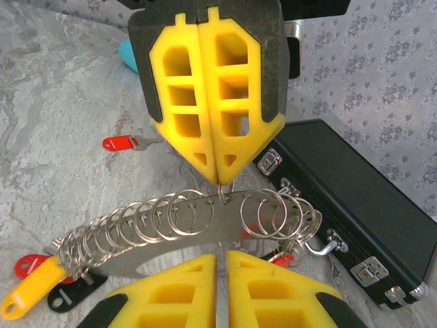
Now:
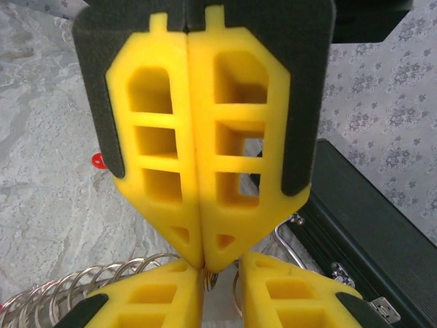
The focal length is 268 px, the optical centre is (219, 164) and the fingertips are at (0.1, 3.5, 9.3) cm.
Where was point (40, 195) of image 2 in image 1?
[60, 175]
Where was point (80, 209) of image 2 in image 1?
[96, 186]
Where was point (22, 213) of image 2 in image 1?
[46, 190]
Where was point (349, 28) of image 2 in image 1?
[316, 6]
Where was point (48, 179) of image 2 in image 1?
[65, 161]
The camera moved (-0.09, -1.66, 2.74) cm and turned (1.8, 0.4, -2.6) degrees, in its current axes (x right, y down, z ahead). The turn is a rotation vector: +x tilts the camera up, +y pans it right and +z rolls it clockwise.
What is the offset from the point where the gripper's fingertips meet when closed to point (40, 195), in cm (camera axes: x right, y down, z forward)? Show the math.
In image 1: (60, 175)
Lens distortion: small
Corrected for the turn = (60, 175) rotated by (-1.8, -0.4, 2.6) degrees = (57, 176)
Parallax in y = 176 - 195 = -19 px
Pixels from centre = 176 - 164 = 12 px
Depth = (focal length * move down - pixels from centre * move ahead) / parallax = (268 * (-1.66) - 12 * 2.74) / (-19) = (-444.88 - 32.88) / (-19) = -477.76 / (-19) = 25.1 cm
Right of the camera ≈ -17.0 cm
Down from the camera ≈ 3.0 cm
Offset = (right, down, depth) - fingertips = (-17.0, 3.0, 25.1) - (0.1, 3.5, 9.3) = (-17.1, -0.5, 15.8) cm
If I closed now, would that point be between the fingertips? no
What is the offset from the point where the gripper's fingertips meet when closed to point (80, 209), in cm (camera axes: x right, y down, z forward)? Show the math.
In image 1: (96, 186)
Lens distortion: small
Corrected for the turn = (96, 186) rotated by (-1.8, -0.4, 2.6) degrees = (92, 189)
Parallax in y = 189 - 209 = -20 px
Pixels from centre = 189 - 164 = 25 px
Depth = (focal length * move down - pixels from centre * move ahead) / parallax = (268 * (-1.66) - 25 * 2.74) / (-20) = (-444.88 - 68.5) / (-20) = -513.38 / (-20) = 25.7 cm
Right of the camera = (x - centre x) * depth / focal length = (80 - 219) * 25.7 / 268 = -13.3 cm
Down from the camera = (y - centre y) * depth / focal length = (209 - 164) * 25.7 / 268 = 4.3 cm
Offset = (right, down, depth) - fingertips = (-13.3, 4.3, 25.7) - (0.1, 3.5, 9.3) = (-13.4, 0.8, 16.4) cm
If I closed now, would that point be between the fingertips? no
